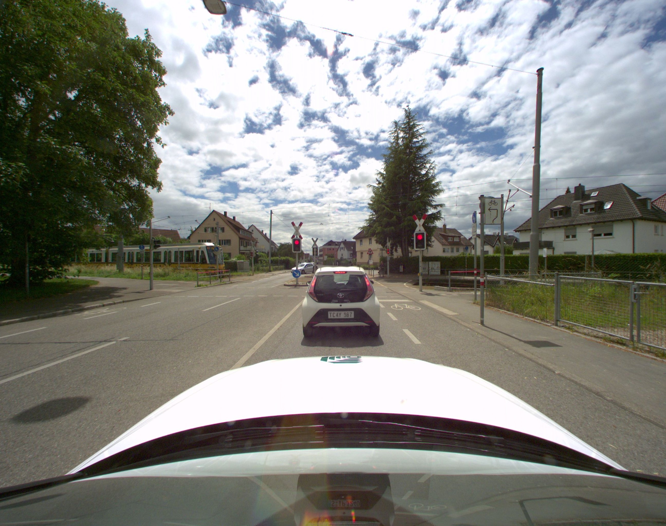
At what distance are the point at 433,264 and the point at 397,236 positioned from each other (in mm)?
5218

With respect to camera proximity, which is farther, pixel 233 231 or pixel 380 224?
pixel 233 231

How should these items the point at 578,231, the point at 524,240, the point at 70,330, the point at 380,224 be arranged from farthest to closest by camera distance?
the point at 524,240
the point at 578,231
the point at 380,224
the point at 70,330

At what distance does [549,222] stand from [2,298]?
157ft

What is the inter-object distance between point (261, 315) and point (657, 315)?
33.1ft

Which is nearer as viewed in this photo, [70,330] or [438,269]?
[70,330]

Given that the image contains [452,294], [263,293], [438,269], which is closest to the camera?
[452,294]

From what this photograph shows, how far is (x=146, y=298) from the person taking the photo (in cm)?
1163

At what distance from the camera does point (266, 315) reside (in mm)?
7348

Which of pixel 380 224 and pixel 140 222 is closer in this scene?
pixel 140 222

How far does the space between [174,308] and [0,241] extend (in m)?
7.21

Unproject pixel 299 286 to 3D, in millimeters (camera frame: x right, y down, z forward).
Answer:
(-2525, 1642, 16668)

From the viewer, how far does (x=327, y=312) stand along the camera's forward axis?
16.0ft

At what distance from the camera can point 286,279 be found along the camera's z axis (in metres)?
24.2

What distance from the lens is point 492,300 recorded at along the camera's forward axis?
8002 mm

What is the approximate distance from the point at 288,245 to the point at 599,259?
2485 inches

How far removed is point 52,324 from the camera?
6.74 m

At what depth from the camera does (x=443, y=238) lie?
58.7 metres

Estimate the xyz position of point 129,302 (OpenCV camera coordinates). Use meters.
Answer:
(-8.81, 1.73, 10.56)

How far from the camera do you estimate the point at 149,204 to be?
15194 millimetres

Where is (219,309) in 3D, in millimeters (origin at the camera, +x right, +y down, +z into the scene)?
(-3965, 1598, 8329)

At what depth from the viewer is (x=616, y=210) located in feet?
91.1

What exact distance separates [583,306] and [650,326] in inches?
44.4
